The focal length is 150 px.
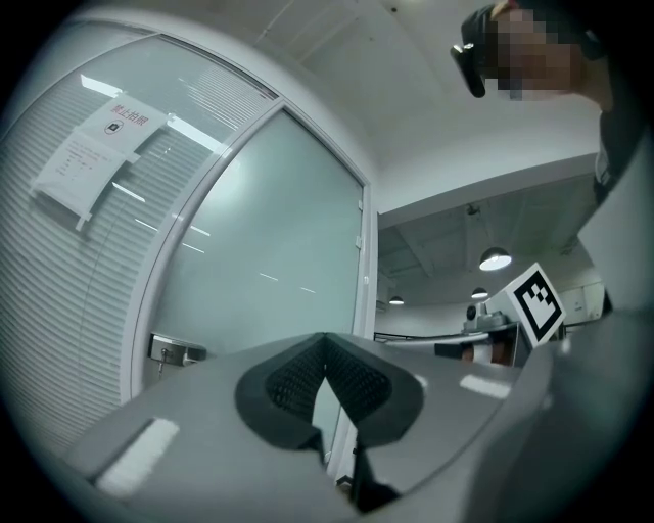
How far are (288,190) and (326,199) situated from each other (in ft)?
0.776

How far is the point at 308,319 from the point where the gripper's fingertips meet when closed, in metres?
0.527

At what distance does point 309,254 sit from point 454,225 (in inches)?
140.76

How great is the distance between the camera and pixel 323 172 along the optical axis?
83.3 centimetres

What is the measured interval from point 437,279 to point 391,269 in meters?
1.740

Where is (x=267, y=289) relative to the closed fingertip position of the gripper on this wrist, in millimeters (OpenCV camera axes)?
(-206, 50, 396)

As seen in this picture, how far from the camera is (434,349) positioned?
3.95 inches

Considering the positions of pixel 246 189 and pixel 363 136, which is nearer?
pixel 246 189

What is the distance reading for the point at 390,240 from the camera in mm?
3369

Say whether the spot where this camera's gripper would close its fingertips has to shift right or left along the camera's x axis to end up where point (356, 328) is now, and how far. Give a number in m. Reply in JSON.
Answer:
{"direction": "right", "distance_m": 0.154}

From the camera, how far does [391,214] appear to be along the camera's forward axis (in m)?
1.129

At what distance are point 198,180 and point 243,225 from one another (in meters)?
0.204

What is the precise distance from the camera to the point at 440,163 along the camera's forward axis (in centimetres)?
95.0

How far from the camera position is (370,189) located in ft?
3.735

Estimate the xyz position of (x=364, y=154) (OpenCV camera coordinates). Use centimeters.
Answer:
(36.5, -97.4, 123.9)

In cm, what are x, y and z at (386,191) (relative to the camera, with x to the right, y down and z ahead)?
(53.7, -59.4, 121.9)

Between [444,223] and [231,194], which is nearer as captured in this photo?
[231,194]

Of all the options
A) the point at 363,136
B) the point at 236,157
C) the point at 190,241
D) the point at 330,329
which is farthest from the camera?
the point at 363,136

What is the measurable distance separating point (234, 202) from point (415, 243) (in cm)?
385.9

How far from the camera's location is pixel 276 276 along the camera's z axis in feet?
1.767

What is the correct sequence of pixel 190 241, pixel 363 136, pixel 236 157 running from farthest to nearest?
pixel 363 136 > pixel 236 157 > pixel 190 241

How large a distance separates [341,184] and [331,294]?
70.2 centimetres

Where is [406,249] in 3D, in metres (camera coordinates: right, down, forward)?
(2.038, -0.252, 3.587)

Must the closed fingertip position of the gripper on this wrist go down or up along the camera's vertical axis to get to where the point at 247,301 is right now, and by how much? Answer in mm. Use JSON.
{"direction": "down", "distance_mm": 82}

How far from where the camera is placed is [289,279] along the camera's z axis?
22.65 inches

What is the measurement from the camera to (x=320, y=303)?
25.65 inches

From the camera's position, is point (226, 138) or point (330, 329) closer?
point (226, 138)
